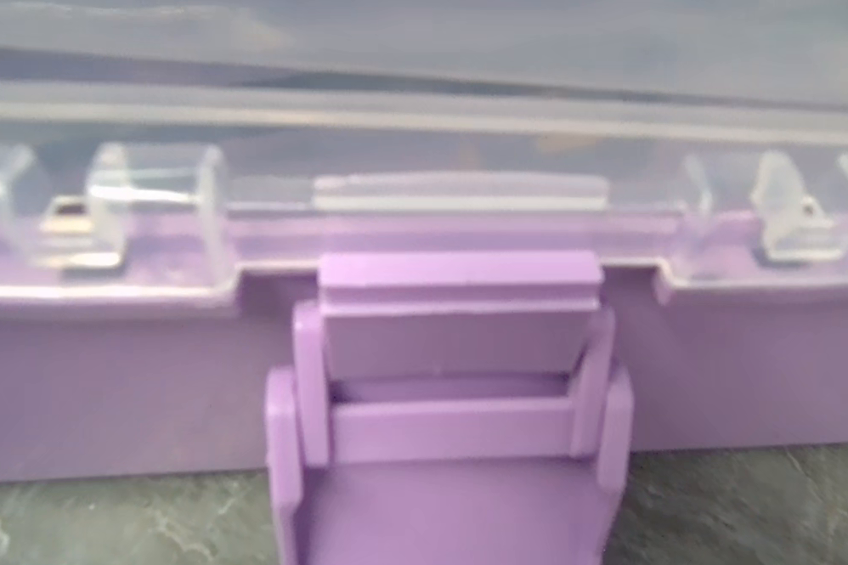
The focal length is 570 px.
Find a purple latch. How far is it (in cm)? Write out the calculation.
Pixel: (452, 399)
Edge pixels: (273, 496), (625, 477)
Size in pixels = sqrt((625 - 273)^2 + (496 - 477)^2) = 353 px
Physical size ≈ 4.9 cm
Distance = focal length * physical size / size in pixels = 570 * 4.9 / 353 = 7.9 cm
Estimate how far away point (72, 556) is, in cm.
11.1
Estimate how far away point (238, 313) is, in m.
0.07
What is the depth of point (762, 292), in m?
0.07
